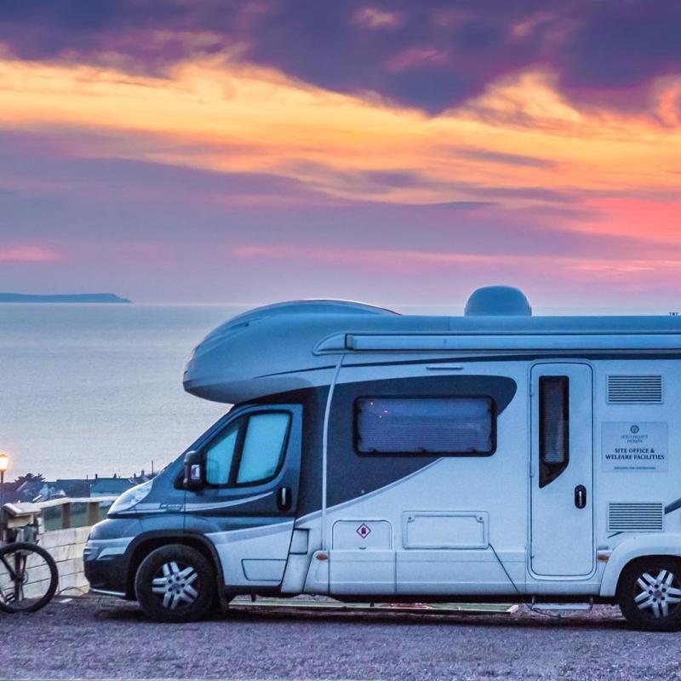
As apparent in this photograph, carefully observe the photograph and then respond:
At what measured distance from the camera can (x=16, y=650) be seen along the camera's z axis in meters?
9.73

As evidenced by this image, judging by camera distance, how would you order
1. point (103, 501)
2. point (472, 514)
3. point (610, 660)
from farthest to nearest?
point (103, 501)
point (472, 514)
point (610, 660)

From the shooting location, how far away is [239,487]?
37.3 ft

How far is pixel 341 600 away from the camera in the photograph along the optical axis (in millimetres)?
11383

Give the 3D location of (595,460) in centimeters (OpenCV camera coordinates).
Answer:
(210, 99, 1096)

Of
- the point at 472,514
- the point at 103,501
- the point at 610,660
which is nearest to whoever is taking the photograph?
the point at 610,660

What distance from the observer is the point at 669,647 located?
998 centimetres

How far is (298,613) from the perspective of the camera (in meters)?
12.6

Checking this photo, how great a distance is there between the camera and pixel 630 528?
1095 cm

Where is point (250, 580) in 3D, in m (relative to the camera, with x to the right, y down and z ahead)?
(-0.76, 2.04, 11.26)

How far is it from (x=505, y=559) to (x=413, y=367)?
5.77 ft

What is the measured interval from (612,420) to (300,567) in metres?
2.87

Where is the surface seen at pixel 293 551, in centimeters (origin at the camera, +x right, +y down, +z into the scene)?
(-40, 177, 1117)

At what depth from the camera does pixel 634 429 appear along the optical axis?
1099cm

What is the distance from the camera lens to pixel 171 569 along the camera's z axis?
11414mm

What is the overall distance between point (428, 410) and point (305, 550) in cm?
156

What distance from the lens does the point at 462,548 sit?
11.0 meters

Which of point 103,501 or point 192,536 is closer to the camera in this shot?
point 192,536

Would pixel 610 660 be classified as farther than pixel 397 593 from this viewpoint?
No

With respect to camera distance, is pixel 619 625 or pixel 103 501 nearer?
pixel 619 625

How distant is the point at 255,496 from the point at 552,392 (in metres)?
2.65

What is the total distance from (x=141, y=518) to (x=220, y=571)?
82 centimetres

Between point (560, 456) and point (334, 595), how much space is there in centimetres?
223
